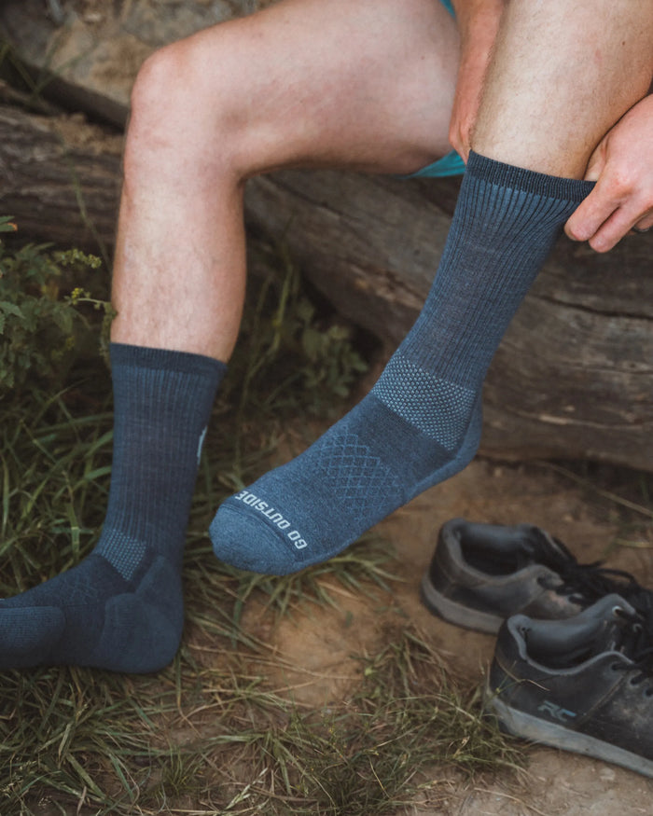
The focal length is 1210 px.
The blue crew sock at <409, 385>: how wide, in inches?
3.6 in

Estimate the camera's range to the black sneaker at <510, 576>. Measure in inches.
45.5 in

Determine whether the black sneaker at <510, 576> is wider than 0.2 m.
no

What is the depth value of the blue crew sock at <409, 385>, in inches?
39.2 in

